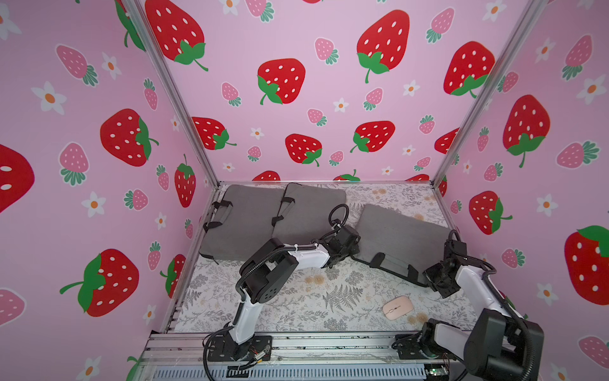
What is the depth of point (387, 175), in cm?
124.8
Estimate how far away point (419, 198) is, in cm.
117.0
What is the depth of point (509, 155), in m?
0.801
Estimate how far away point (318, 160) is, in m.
1.169
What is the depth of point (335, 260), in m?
0.729
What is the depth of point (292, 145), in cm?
111.1
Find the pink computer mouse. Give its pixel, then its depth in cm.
(394, 309), 81.3 cm
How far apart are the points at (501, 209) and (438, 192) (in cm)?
43.9
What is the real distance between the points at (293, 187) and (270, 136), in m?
0.264
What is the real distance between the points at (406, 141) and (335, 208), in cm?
54.1
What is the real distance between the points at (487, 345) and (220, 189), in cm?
119.5
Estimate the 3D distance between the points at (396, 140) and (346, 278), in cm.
67.4
